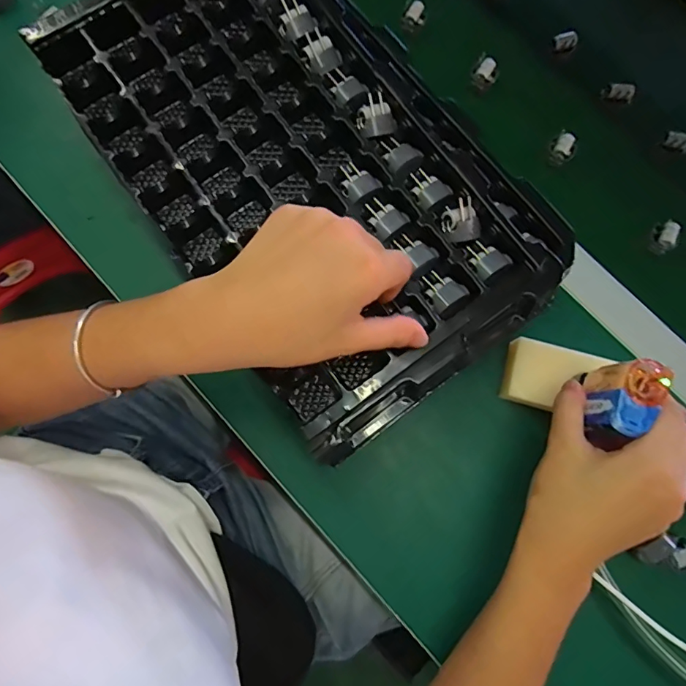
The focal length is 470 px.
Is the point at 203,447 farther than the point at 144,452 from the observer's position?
Yes

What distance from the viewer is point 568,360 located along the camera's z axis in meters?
0.38

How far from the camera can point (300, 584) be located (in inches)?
18.80

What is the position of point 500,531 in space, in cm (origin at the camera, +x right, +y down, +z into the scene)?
(12.0, 14.4, 36.2)

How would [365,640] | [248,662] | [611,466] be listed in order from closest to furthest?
[611,466] → [248,662] → [365,640]

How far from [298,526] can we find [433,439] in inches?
8.41

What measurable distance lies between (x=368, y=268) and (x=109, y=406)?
1.296ft

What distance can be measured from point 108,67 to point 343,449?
0.31 m

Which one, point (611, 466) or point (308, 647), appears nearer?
point (611, 466)

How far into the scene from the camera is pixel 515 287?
30.8 cm

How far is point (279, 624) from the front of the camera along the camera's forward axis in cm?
44.7

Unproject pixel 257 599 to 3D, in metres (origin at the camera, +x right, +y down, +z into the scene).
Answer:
(-0.080, 0.240, 0.443)

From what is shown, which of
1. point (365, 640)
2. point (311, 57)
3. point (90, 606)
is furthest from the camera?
point (365, 640)

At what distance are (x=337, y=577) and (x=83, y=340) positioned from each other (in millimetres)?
359

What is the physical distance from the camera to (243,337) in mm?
252

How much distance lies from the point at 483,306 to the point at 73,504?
0.28 m

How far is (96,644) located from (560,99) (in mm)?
582

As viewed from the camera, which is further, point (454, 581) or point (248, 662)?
point (248, 662)

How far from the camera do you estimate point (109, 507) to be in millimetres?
303

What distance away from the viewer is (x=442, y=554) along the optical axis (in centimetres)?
36.7

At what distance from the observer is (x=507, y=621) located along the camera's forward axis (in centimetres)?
30.9

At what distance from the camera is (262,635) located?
1.447 feet

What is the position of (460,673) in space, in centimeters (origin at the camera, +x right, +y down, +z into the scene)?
(8.0, 22.6, 32.4)
